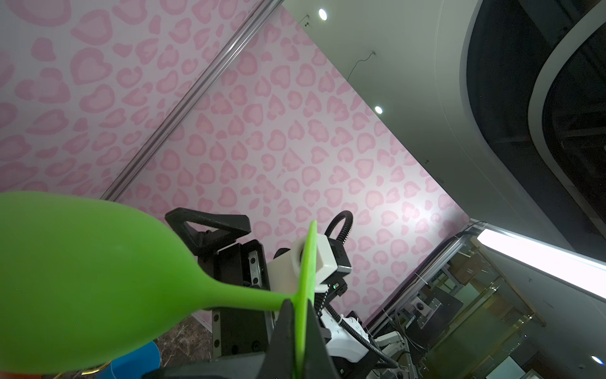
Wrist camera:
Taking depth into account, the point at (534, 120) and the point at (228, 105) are 211cm apart.
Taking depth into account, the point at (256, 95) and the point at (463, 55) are 183cm apart.
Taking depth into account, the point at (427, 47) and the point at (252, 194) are 198cm apart.
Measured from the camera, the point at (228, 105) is 73cm away.
